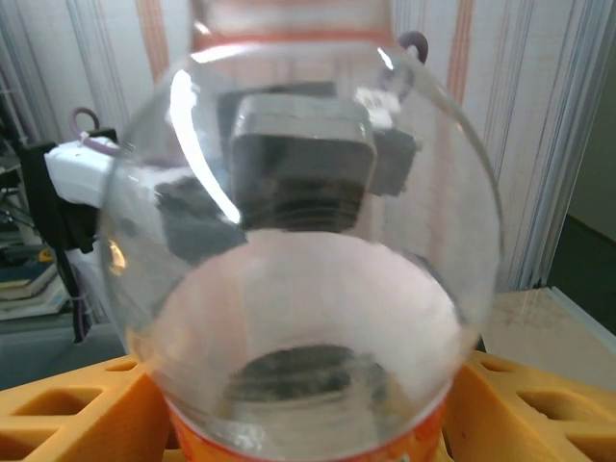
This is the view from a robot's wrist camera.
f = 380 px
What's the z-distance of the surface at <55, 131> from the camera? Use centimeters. 67.0 centimeters
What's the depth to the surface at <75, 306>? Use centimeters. 77.1 centimeters
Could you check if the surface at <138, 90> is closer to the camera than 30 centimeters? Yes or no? no
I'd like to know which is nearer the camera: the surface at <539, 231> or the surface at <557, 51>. the surface at <557, 51>
